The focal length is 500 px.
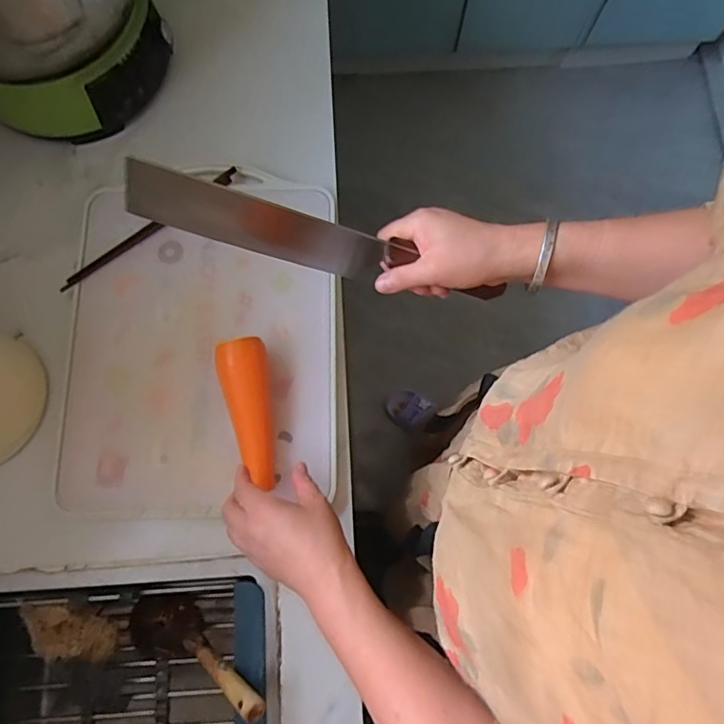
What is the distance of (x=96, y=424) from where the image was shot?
58.1 centimetres

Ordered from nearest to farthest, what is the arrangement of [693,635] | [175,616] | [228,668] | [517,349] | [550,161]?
[693,635] → [228,668] → [175,616] → [517,349] → [550,161]

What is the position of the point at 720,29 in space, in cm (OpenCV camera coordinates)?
(109.1, -101.1, 153.1)

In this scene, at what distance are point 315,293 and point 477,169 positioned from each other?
1.195m

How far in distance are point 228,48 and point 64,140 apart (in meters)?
0.277

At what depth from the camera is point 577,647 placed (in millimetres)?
207

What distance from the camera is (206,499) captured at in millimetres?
560

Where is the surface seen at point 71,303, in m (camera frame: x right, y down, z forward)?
(-0.358, -0.072, 0.620)

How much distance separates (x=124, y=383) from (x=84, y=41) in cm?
38.6

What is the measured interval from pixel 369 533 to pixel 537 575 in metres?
1.088

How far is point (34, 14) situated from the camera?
538mm

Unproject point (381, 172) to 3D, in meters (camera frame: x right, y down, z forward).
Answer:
(0.058, -0.570, 1.517)

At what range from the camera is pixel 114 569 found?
0.565 meters

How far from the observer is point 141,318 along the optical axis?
615mm

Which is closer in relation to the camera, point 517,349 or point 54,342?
point 54,342

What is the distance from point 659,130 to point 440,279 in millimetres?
1565

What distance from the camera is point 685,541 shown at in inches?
7.37

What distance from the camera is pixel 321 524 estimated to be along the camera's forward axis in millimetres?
427

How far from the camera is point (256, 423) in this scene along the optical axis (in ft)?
1.778

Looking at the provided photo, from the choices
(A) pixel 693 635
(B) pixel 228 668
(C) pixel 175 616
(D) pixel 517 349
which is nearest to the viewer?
(A) pixel 693 635

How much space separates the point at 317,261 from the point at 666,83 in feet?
5.513

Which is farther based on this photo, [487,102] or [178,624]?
[487,102]

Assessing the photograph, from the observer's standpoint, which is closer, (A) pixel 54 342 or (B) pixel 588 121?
(A) pixel 54 342
